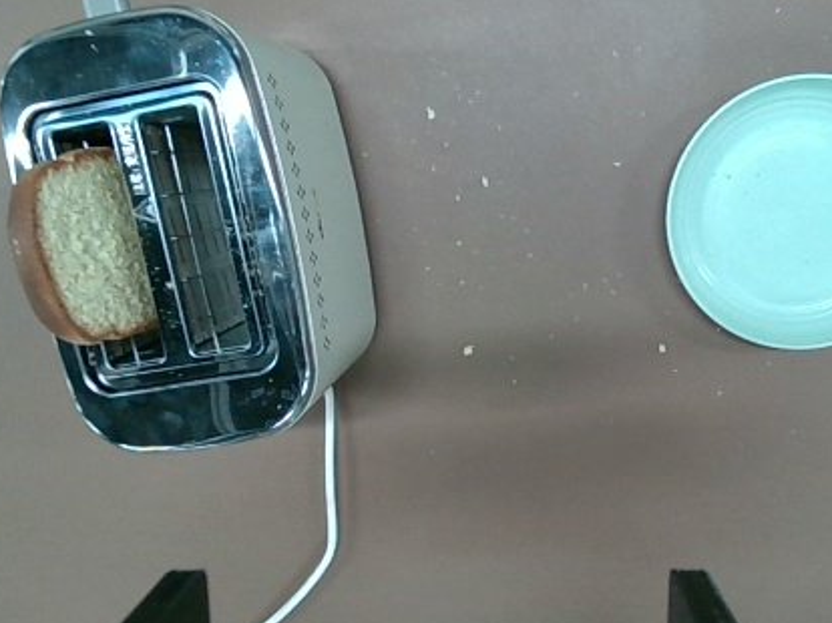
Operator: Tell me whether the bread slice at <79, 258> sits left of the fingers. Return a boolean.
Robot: True
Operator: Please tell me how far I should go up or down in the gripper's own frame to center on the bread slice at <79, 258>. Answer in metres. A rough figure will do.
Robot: up 0.06
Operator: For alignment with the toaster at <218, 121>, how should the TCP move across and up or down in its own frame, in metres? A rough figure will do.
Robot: left 0.14 and up 0.13
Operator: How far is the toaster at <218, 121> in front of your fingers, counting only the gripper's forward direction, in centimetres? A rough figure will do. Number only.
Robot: 27
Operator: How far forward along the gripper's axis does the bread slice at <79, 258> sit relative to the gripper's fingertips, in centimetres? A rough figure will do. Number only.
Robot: 26
